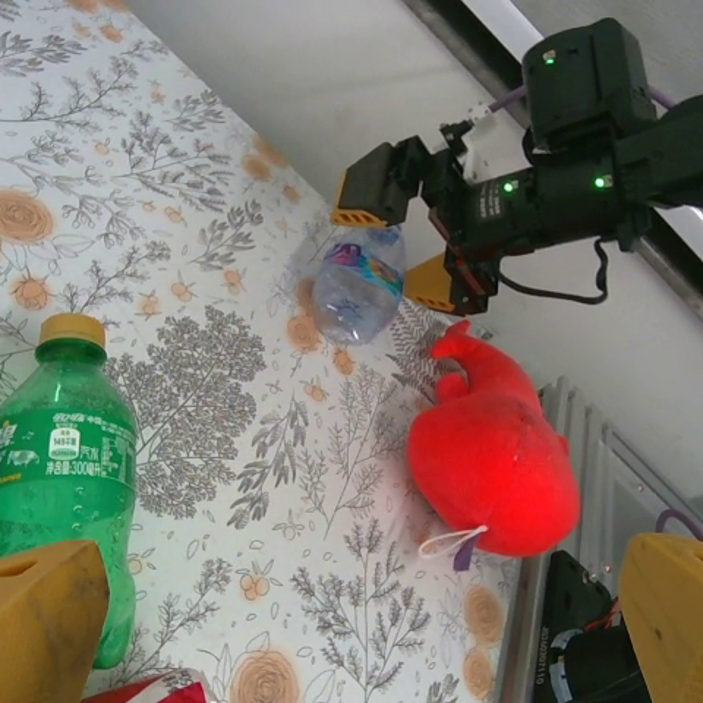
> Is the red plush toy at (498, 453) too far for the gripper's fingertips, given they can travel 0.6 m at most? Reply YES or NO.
NO.
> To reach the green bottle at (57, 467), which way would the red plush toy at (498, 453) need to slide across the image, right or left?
left
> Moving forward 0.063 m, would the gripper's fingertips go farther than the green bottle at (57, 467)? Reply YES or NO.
NO.
